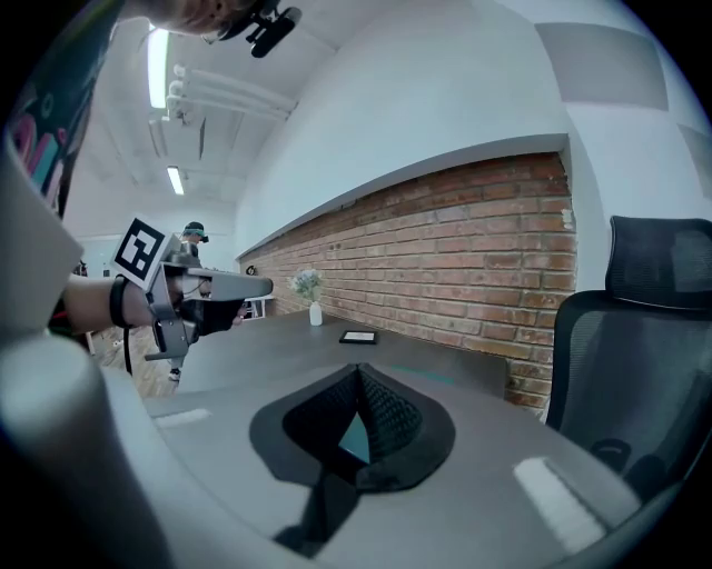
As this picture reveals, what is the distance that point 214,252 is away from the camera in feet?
12.262

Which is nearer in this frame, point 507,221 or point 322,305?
point 507,221

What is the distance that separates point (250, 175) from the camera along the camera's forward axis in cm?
259.9

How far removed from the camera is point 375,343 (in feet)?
2.083

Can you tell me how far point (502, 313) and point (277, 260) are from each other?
1955 mm

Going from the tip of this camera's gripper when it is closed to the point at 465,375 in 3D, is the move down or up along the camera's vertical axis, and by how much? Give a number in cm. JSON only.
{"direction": "down", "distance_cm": 21.4}

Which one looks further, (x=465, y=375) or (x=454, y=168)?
(x=454, y=168)

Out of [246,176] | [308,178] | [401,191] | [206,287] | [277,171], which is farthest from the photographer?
[246,176]

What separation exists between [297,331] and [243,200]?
12.304 feet

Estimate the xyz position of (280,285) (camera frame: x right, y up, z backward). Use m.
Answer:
(-0.821, -0.050, -1.742)

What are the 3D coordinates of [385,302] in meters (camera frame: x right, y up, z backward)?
(0.139, -0.106, -0.778)

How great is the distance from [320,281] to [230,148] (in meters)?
3.208

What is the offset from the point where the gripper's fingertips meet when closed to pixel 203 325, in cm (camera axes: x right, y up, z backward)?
(-19.9, -0.7, -6.9)

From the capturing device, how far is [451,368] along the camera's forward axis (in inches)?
16.87

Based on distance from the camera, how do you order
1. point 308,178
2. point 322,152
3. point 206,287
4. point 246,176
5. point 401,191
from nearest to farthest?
point 206,287
point 401,191
point 322,152
point 308,178
point 246,176

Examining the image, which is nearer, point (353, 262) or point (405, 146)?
point (405, 146)

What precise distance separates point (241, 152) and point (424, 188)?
3.398 m

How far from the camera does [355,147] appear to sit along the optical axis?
673 millimetres

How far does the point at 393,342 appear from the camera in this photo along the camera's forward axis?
642 mm

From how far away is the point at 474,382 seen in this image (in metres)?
0.345

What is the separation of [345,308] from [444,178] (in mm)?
820

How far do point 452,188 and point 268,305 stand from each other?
2229 mm

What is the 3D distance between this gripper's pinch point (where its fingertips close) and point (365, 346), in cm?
55.5

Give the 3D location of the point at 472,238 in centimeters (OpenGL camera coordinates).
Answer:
(39.6, 14.4, -49.6)

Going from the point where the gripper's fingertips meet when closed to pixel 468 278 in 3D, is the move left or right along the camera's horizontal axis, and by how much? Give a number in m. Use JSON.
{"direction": "right", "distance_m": 0.396}

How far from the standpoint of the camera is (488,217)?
0.449 metres

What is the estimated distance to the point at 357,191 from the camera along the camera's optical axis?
734 mm
